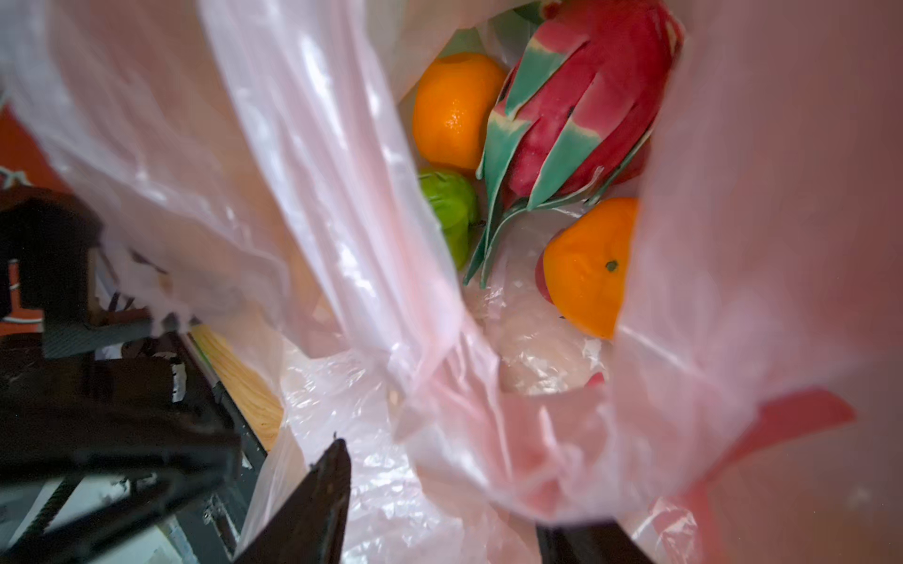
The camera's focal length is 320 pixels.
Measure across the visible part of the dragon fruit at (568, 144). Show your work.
Actual size ≈ 8.0 cm
Edges: (492, 109), (623, 169)
Size in pixels = √((623 − 492)² + (169 − 109)²) = 144 px
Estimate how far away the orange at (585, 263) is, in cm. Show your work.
Actual size ≈ 6.3 cm
Edges: (576, 326), (594, 208)
Size in pixels = √((594 − 576)² + (326 − 208)²) = 119 px
Distance from the camera = focal length × actual size / size in pixels = 320 × 6.3 / 119 = 16.9 cm
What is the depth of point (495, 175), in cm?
18.1
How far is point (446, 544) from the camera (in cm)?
13.6
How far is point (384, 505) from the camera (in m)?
0.137
